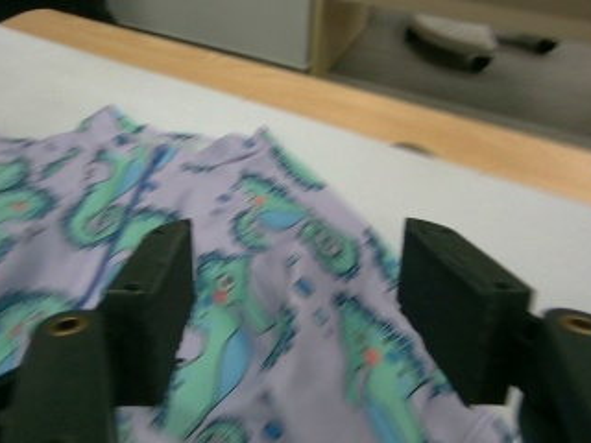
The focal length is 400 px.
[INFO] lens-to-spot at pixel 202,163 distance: 11.5in
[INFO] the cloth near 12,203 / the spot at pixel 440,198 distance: 11.4in
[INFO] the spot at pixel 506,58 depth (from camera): 66.2in
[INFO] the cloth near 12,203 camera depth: 10.1in
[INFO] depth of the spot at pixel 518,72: 63.4in
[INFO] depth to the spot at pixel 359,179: 11.3in
